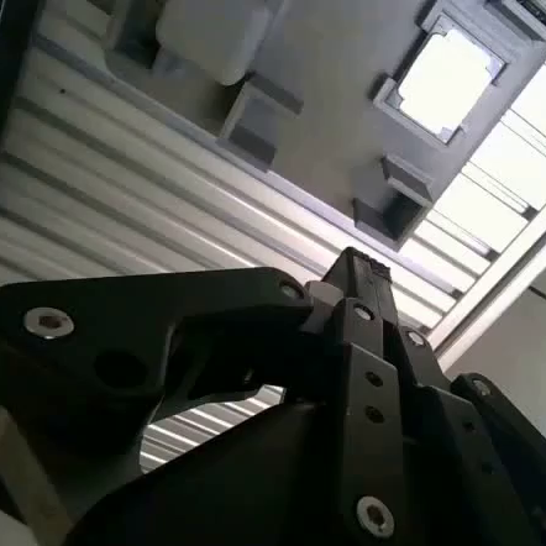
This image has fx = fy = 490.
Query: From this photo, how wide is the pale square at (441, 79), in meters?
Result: 0.043 meters.
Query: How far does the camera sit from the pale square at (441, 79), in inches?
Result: 10.9 inches.
